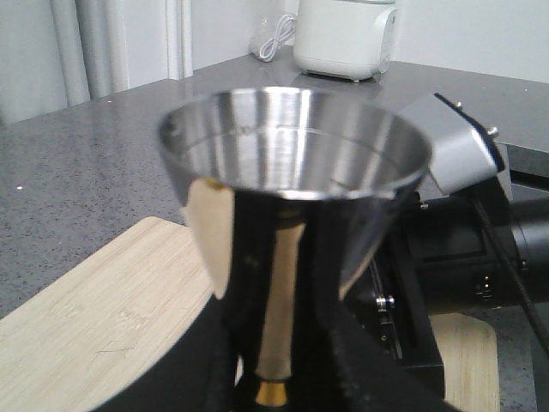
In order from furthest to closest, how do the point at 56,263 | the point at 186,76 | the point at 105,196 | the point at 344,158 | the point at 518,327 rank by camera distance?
the point at 186,76, the point at 105,196, the point at 56,263, the point at 518,327, the point at 344,158

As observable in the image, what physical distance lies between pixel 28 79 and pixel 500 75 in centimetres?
107.9

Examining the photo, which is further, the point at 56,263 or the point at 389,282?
the point at 56,263

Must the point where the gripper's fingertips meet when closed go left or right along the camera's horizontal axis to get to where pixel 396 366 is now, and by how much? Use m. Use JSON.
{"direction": "right", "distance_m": 0.020}

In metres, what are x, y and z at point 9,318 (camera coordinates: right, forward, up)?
(-0.159, 0.255, -0.077)

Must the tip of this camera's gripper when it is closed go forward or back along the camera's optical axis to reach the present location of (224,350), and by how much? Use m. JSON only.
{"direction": "back", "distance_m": 0.042}

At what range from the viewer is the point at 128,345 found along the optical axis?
0.800 ft

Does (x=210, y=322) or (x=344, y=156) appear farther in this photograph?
(x=344, y=156)

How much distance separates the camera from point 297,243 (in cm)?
6.2

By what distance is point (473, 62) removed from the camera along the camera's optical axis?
3.707 feet

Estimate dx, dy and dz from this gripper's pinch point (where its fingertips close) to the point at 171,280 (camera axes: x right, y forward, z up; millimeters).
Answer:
(-72, 178, -30)

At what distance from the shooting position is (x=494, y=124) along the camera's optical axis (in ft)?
2.447

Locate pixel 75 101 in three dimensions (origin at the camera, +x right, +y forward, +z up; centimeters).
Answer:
(-31.4, 67.3, 13.7)

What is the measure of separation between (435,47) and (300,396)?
1.234m

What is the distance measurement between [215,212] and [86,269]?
10.64 inches

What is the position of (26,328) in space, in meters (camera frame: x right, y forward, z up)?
(-0.145, 0.249, -0.081)

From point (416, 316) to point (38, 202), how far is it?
1.199 ft

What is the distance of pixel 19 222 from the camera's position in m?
0.376

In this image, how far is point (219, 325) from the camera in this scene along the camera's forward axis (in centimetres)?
8.0

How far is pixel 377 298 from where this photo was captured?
0.197 metres

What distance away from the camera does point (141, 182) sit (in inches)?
18.05

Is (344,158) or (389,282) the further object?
(389,282)

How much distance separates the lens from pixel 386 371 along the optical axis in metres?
0.066

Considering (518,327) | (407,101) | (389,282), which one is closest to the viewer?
(389,282)

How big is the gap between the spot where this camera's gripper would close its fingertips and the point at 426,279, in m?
0.125

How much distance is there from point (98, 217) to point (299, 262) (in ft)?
1.205

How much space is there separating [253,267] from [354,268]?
0.018 meters
